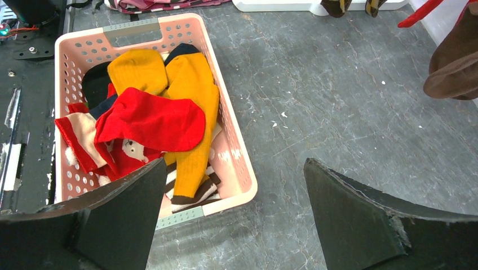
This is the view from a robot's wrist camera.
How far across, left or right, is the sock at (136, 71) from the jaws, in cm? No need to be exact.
15 centimeters left.
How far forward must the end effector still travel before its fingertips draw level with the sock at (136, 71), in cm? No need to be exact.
Roughly 23 centimeters.
